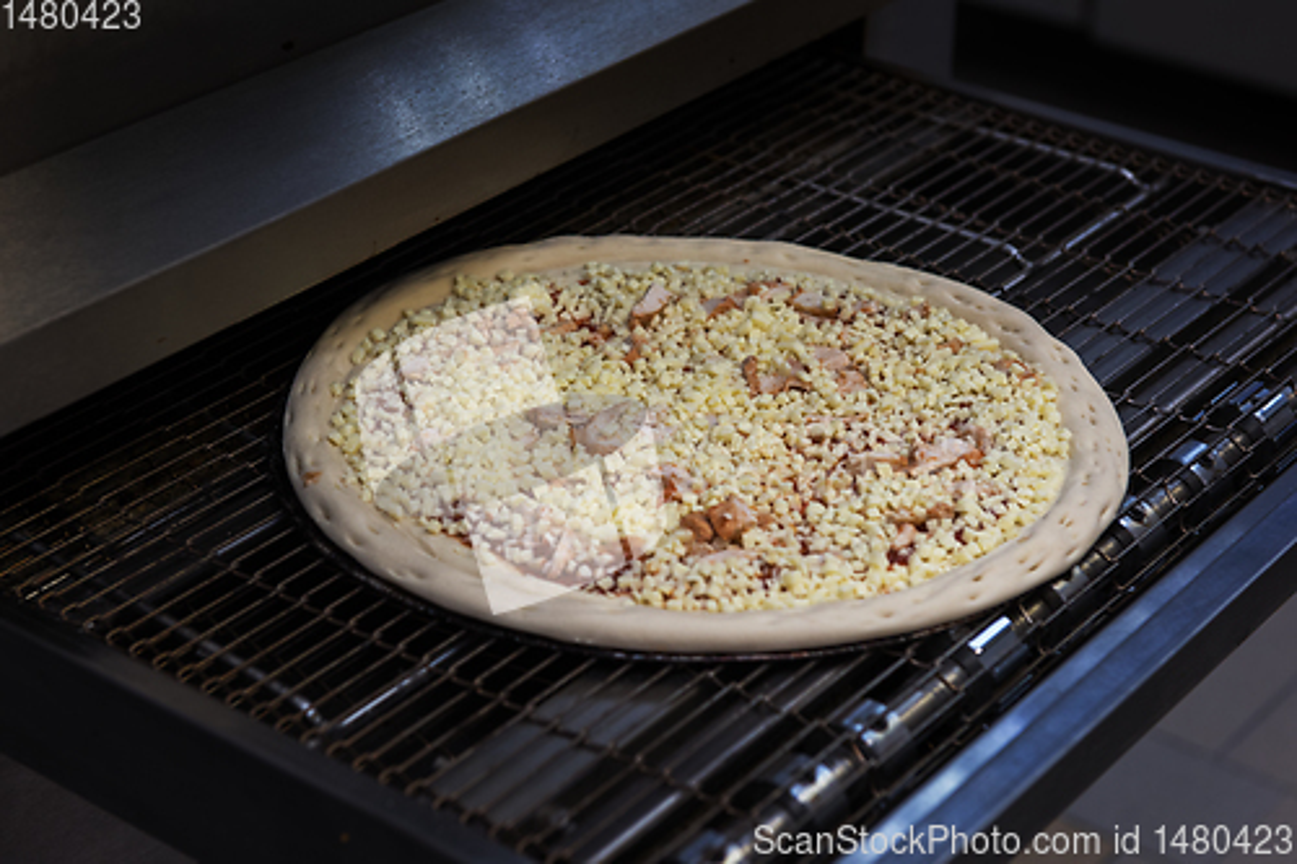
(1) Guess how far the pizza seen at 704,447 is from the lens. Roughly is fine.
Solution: Roughly 93 centimetres
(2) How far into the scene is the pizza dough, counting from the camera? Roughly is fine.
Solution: Roughly 83 centimetres
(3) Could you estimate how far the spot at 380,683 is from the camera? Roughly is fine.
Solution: Roughly 83 centimetres
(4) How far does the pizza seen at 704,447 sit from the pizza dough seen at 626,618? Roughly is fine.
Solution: Roughly 12 centimetres
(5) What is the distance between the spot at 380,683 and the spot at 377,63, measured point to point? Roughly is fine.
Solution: Roughly 28 centimetres
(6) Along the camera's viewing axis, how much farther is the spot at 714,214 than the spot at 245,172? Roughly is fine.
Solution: Roughly 25 centimetres
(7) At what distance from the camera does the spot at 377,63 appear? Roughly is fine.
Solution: Roughly 95 centimetres
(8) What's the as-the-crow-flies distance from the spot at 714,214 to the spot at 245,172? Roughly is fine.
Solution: Roughly 32 centimetres
